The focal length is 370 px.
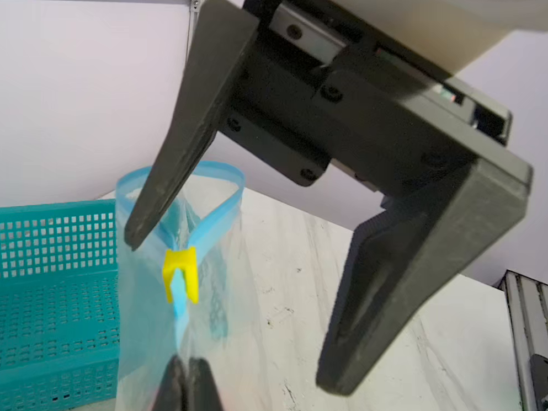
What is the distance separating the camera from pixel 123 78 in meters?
0.688

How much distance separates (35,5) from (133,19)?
21.7 centimetres

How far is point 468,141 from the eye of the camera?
0.132 meters

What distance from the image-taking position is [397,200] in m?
0.164

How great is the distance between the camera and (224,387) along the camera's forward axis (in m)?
0.421

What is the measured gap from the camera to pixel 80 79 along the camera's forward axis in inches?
23.27

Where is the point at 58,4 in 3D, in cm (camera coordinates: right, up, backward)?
(-33.5, 29.4, -50.2)

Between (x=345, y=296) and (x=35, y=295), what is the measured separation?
19.20 inches

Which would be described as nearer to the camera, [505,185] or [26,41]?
[505,185]

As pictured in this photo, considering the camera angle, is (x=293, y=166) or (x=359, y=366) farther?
(x=293, y=166)

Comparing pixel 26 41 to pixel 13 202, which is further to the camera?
pixel 13 202

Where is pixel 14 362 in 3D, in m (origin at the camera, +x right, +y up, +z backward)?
(-0.300, -0.172, -0.393)

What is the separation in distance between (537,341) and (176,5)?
2.753 feet

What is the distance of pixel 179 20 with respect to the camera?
79.0 centimetres

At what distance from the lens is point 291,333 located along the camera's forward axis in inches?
21.60

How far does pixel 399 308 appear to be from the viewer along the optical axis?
4.85 inches

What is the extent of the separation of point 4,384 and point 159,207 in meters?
0.285
